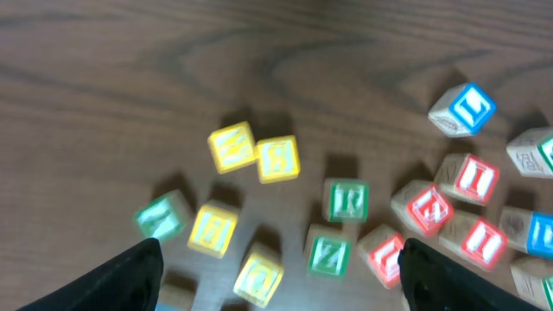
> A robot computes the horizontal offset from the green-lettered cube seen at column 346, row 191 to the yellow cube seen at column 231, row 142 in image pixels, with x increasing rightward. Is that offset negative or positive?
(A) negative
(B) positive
(A) negative
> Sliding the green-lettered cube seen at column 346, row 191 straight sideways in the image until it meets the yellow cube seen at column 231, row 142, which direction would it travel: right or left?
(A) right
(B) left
(B) left
